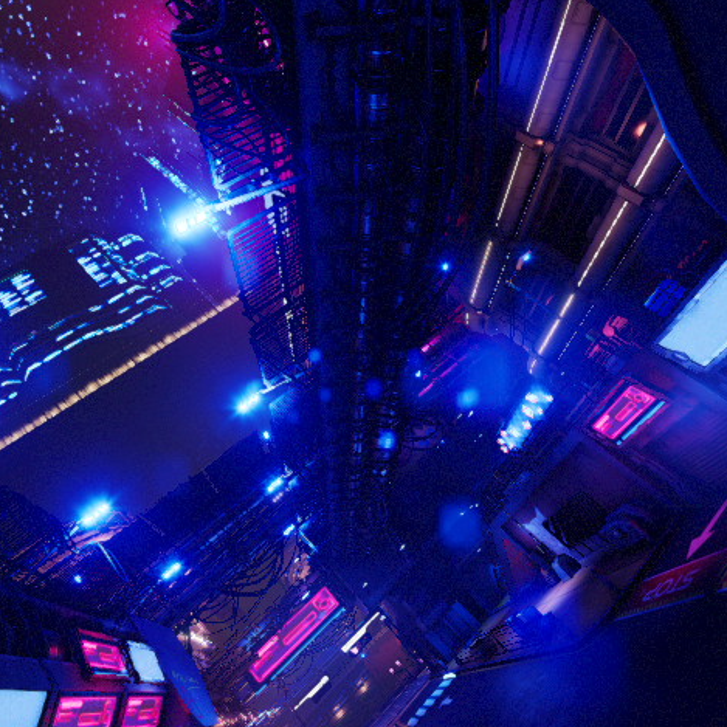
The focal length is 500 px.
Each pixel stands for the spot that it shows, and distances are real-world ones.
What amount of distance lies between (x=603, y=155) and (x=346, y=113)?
12807mm

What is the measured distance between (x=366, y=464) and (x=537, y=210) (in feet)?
49.5

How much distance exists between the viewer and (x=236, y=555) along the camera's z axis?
3192cm

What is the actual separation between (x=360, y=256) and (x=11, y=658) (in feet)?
43.3

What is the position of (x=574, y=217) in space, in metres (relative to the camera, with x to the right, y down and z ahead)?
(9.14, -6.27, 22.42)

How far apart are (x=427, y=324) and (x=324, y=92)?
935 centimetres

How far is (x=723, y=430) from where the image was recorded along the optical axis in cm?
1622

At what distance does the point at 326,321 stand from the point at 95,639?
12937mm

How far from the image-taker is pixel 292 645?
184 ft

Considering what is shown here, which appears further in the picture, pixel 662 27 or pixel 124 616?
pixel 124 616

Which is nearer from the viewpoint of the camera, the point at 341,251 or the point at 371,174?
the point at 371,174

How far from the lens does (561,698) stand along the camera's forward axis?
14.1m

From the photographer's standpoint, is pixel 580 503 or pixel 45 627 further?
pixel 580 503

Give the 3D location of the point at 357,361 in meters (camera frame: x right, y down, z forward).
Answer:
(-0.24, 0.00, 16.74)

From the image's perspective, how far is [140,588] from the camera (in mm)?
19412

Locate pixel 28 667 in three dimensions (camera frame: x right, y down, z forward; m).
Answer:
(-8.43, 7.66, 11.73)

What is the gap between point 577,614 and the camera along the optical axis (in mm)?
18938

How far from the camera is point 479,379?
46.9 m

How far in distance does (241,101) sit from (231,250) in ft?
14.1

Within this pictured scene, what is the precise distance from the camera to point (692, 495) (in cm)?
1800

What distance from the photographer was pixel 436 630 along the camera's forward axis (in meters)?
40.1

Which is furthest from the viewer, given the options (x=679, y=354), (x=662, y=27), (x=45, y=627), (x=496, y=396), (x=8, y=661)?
(x=496, y=396)

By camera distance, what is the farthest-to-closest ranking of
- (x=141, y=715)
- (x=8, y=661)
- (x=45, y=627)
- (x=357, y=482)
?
1. (x=357, y=482)
2. (x=141, y=715)
3. (x=45, y=627)
4. (x=8, y=661)
